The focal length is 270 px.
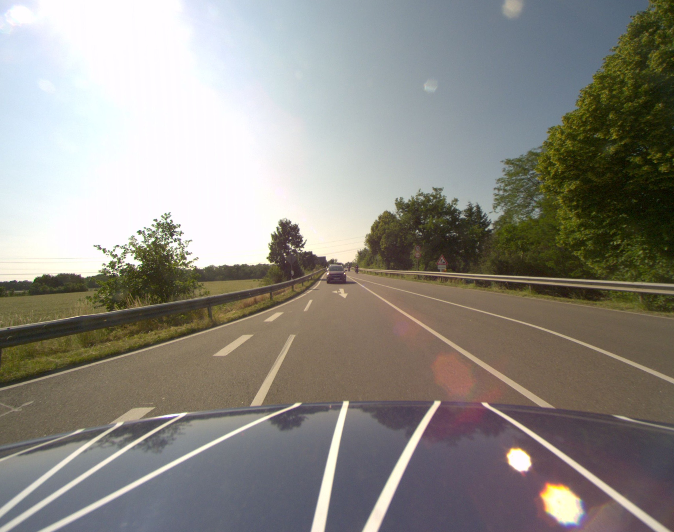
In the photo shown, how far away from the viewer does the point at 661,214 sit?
847 cm

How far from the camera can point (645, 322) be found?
649 centimetres

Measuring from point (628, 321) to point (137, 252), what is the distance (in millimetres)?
15587

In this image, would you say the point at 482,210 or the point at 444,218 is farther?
the point at 482,210

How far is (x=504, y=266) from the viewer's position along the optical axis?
27275 millimetres

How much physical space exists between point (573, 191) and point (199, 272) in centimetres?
1620

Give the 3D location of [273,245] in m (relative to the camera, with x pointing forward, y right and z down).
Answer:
(32.09, -7.41, -2.41)

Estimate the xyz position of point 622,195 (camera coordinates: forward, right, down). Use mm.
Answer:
(9071, 9942, -2457)

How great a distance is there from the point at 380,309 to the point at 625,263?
914 cm

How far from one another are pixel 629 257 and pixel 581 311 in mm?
3359

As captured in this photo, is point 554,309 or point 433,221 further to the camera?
point 433,221

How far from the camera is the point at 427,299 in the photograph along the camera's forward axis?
459 inches

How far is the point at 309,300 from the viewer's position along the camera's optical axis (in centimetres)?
1258

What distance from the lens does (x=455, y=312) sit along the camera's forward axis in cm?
857

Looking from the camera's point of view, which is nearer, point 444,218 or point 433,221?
point 433,221

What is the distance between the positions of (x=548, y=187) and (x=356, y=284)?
13671 mm

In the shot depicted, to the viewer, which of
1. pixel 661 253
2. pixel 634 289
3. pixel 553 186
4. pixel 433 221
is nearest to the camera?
pixel 634 289

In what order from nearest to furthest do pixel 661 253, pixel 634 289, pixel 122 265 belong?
pixel 634 289 → pixel 661 253 → pixel 122 265

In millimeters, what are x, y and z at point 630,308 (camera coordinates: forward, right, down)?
(7755, 8770, 1257)

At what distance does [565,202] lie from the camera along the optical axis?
9629 mm

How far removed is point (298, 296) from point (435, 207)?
1868 cm

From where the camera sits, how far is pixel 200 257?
40.7ft

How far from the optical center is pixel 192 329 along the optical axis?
7.49m
